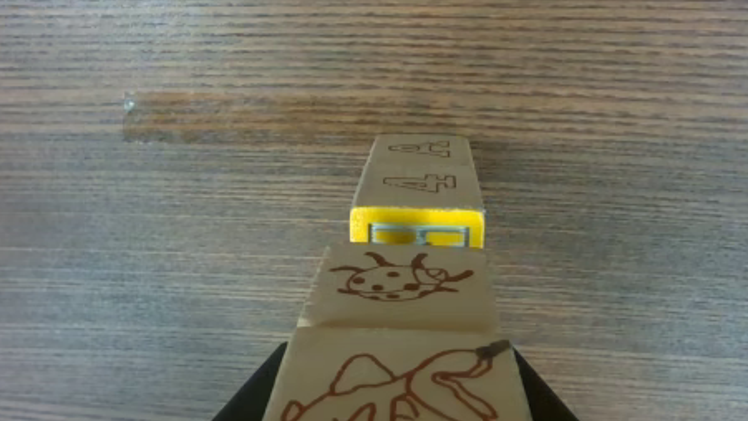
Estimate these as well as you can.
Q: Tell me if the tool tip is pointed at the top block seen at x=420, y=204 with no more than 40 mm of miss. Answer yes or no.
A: Yes.
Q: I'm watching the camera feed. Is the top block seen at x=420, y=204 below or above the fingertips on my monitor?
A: Above.
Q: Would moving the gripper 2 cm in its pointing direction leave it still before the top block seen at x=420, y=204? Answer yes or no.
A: Yes.
